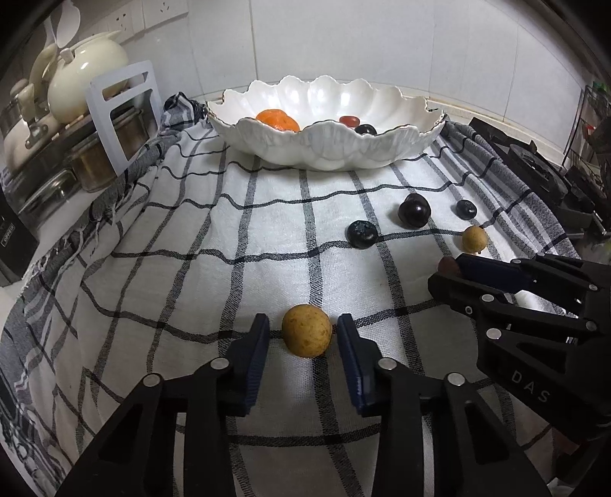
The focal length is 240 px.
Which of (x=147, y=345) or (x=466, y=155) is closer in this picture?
(x=147, y=345)

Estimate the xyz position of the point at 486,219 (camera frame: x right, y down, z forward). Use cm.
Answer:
(18.8, -4.1, 18.4)

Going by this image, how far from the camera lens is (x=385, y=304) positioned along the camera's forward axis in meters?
0.137

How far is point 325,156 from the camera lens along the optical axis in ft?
0.587

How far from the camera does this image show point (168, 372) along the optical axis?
0.363ft

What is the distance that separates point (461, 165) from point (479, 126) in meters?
0.107

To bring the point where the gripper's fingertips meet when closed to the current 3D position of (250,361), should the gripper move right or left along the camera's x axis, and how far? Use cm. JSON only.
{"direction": "left", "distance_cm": 2.0}

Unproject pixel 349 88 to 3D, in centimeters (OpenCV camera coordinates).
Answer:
(7.9, -28.8, 31.5)

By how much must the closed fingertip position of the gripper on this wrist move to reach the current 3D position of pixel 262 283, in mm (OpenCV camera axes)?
(-26, -19, 18)

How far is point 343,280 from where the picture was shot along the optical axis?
14.9cm

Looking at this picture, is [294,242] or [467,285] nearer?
[467,285]

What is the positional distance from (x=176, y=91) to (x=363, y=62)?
0.353 meters

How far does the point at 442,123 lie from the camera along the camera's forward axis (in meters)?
0.164

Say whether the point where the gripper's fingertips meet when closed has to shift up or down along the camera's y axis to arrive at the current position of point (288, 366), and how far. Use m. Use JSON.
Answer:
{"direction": "down", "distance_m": 0.022}

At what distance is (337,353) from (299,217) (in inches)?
4.31

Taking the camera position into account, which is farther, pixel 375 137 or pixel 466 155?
pixel 466 155

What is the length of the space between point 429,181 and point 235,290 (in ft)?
0.736

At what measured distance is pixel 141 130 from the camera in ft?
0.934

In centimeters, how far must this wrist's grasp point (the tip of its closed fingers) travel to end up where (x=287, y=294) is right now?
2.1

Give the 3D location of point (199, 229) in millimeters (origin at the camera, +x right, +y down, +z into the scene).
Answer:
(-86, -25, 183)

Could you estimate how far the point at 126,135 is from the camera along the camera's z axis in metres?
0.246

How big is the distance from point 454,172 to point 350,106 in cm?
20.2

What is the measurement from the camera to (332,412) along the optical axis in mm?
100

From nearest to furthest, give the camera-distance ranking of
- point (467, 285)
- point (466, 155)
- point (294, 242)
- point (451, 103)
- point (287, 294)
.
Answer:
1. point (467, 285)
2. point (287, 294)
3. point (294, 242)
4. point (466, 155)
5. point (451, 103)

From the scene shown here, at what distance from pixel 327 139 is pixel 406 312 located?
132mm

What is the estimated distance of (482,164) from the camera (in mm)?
216

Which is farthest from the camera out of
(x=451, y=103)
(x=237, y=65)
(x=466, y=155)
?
(x=451, y=103)
